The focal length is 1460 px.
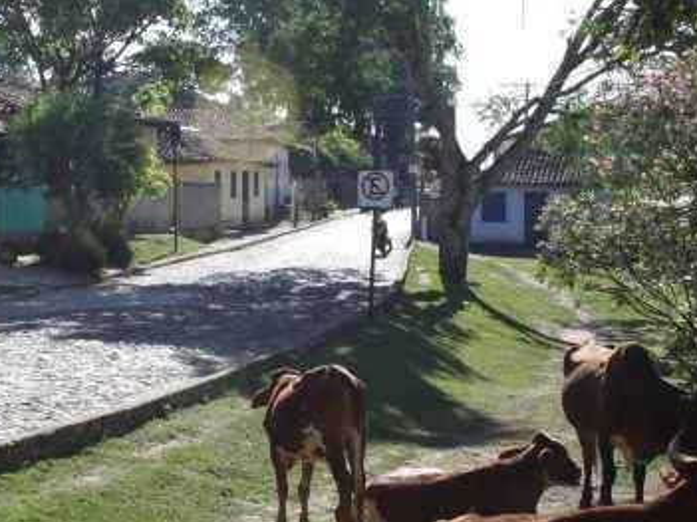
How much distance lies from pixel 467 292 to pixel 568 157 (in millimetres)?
4465

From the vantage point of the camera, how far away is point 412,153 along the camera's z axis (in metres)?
53.2

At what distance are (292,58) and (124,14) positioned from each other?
179 inches

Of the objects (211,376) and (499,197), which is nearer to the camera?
(211,376)

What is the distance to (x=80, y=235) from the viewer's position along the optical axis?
3043 centimetres

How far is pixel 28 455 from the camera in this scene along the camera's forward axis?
35.5 feet

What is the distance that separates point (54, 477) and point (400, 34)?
885 inches

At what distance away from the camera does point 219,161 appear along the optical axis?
178ft

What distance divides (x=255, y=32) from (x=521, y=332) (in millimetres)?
10572

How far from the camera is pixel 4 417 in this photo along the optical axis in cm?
1191

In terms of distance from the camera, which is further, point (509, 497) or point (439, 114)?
point (439, 114)

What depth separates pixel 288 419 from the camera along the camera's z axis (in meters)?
8.83

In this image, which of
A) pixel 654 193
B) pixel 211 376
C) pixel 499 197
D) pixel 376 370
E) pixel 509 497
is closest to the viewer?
pixel 509 497

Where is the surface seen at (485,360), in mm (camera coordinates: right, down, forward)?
(1994, 1452, 21762)

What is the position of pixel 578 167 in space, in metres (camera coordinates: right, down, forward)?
(2.30, -0.94, 14.94)

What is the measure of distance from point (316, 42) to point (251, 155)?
92.6ft

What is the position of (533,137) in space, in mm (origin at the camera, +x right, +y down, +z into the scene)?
(4034, -2708, 32548)

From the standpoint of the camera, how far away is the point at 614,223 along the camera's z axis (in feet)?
39.9

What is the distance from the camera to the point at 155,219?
47.2 m

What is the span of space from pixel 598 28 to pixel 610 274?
2865 mm

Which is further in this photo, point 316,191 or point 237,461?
point 316,191

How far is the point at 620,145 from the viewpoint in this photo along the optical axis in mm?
12111

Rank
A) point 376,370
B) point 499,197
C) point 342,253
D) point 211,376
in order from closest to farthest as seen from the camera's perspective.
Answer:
point 211,376, point 376,370, point 342,253, point 499,197
